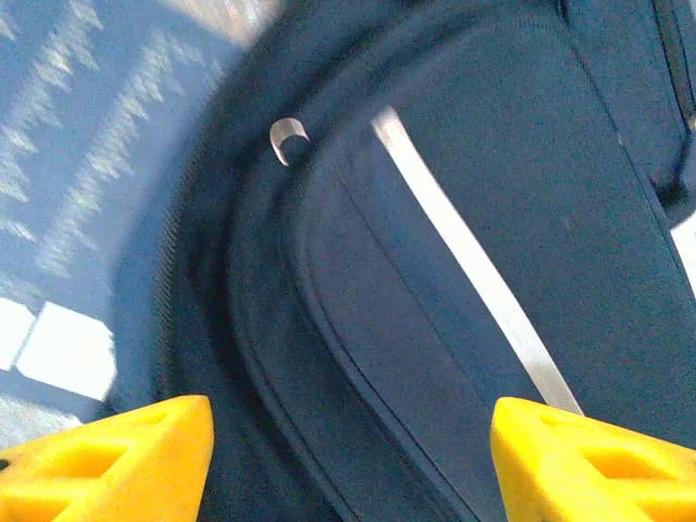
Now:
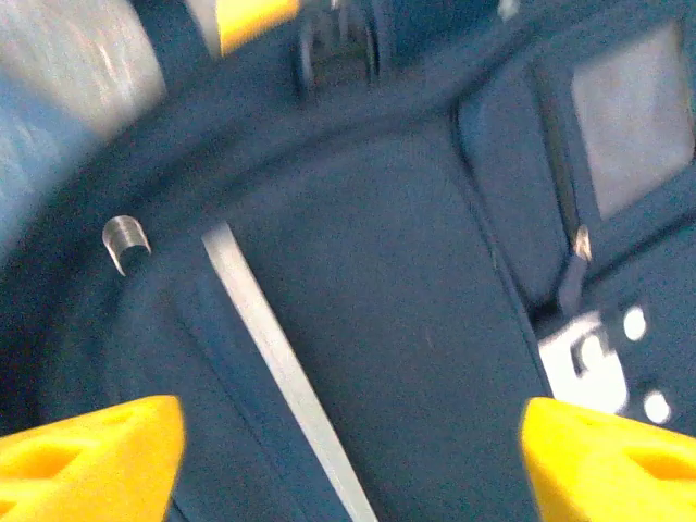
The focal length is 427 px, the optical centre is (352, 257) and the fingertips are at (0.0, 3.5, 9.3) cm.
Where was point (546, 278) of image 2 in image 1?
[668, 160]
